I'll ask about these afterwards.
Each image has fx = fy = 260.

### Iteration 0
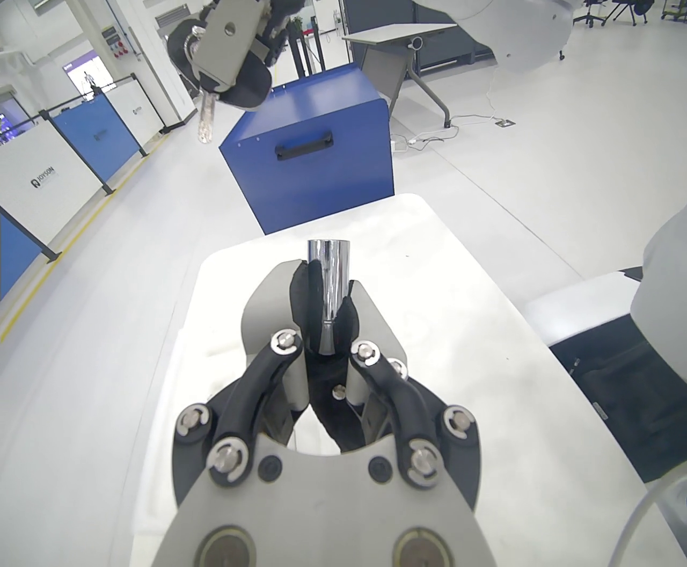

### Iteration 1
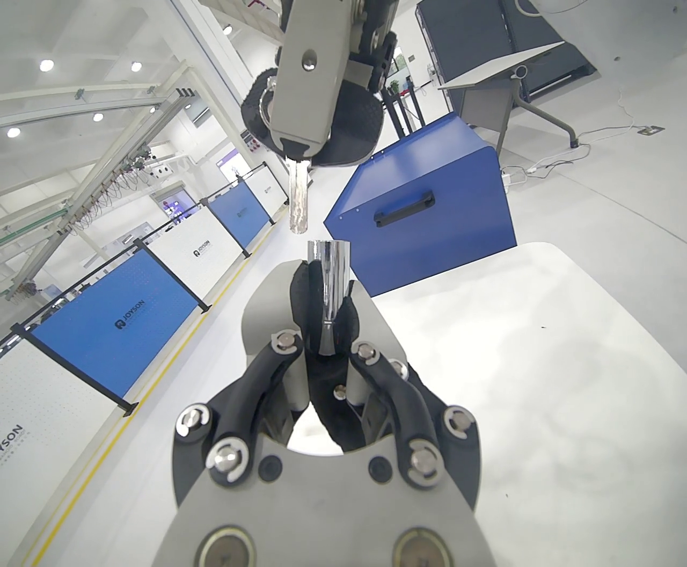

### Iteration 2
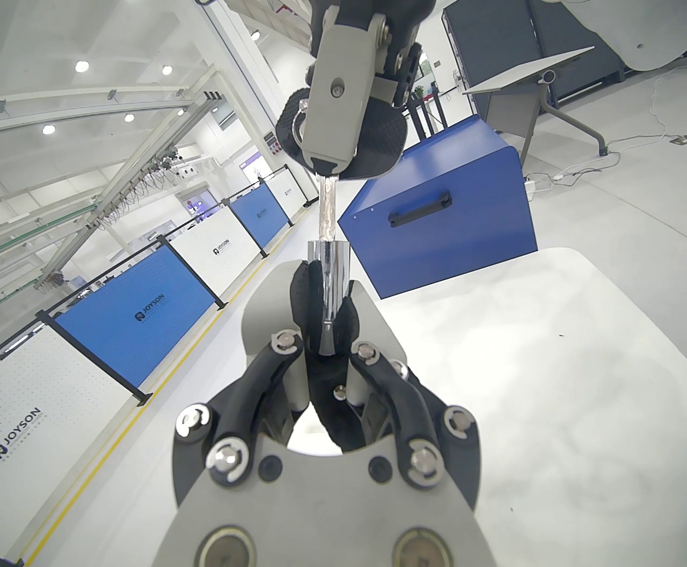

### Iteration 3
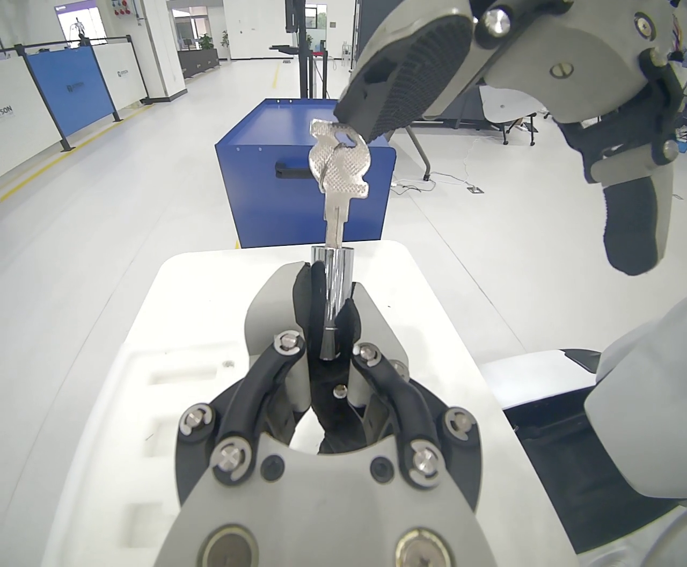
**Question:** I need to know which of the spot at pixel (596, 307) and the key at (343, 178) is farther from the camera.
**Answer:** spot at pixel (596, 307)

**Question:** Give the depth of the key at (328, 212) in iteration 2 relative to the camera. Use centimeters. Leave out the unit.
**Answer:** 12

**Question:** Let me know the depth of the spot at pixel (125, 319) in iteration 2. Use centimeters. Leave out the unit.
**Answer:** 277

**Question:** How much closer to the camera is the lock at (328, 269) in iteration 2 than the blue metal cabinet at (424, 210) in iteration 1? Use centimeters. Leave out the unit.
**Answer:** 49

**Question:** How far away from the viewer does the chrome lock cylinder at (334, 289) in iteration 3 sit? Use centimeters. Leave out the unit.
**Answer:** 11

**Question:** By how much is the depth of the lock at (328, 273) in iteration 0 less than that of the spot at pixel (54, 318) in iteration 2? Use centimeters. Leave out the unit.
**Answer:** 215

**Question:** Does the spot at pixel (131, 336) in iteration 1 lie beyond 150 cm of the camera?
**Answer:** yes

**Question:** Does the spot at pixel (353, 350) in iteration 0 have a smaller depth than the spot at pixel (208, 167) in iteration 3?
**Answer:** yes

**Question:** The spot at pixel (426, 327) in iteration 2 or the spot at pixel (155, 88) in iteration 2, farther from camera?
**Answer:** spot at pixel (155, 88) in iteration 2

